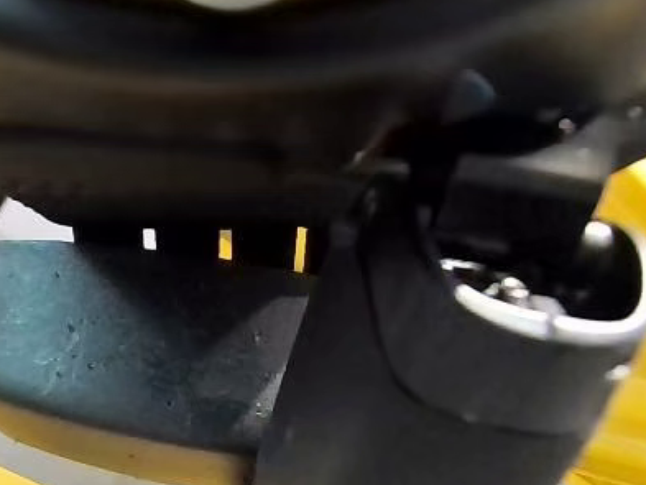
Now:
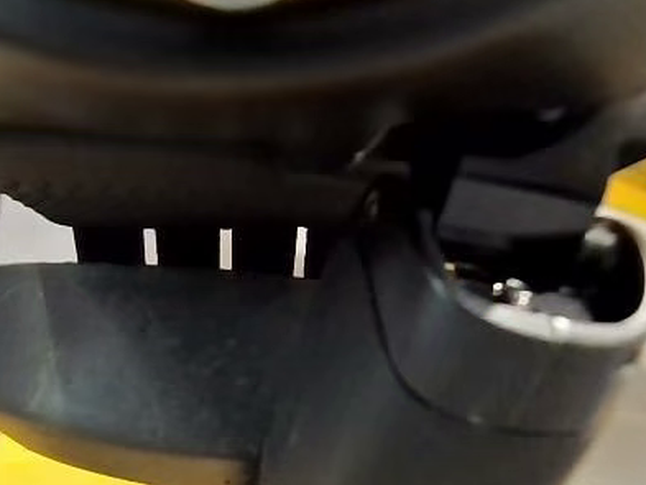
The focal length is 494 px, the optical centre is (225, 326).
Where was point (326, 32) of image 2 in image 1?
on the gripper
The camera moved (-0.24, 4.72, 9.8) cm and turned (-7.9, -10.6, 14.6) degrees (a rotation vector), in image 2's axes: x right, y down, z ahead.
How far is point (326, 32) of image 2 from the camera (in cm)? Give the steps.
In image 1: it moves with the camera, so can't triangulate
Estimated depth ≈ 4.8 cm
